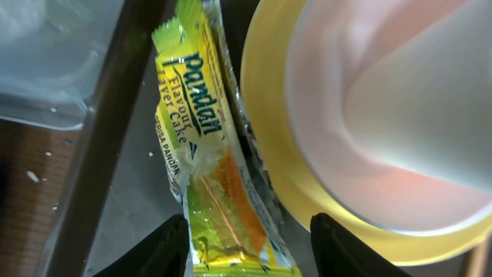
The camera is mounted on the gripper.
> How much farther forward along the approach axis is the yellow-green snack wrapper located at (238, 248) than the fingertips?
1.2 centimetres.
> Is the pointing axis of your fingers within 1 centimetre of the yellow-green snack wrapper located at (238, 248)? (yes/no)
No.
